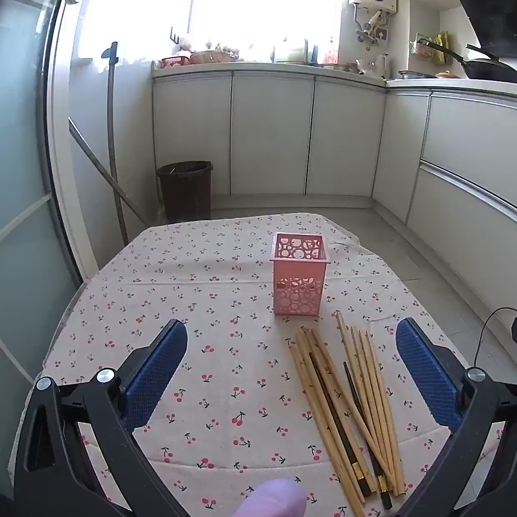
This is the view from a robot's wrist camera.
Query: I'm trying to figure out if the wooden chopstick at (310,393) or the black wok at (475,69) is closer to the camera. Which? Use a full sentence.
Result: Checking the wooden chopstick at (310,393) against the black wok at (475,69), the one with less depth is the wooden chopstick.
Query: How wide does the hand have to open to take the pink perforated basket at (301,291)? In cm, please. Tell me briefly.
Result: The pink perforated basket at (301,291) is roughly 6.8 centimetres across.
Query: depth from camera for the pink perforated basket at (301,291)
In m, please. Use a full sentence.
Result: Seen from the camera, the pink perforated basket at (301,291) lies at a depth of 0.354 metres.
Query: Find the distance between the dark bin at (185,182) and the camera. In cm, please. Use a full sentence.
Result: From the viewpoint of this photo, the dark bin at (185,182) is 95.5 centimetres away.
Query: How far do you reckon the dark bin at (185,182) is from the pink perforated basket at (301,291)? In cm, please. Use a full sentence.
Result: The Euclidean distance from the dark bin at (185,182) to the pink perforated basket at (301,291) measures 82.1 centimetres.
